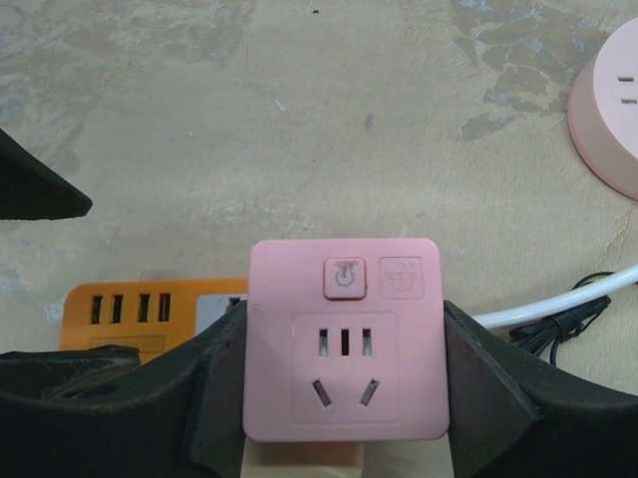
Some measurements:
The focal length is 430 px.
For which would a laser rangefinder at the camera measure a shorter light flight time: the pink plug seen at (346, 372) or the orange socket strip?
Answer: the pink plug
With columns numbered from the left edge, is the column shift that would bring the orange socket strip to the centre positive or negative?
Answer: positive
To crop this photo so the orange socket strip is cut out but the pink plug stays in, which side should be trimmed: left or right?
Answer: left
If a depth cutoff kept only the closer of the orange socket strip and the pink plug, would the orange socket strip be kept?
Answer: no
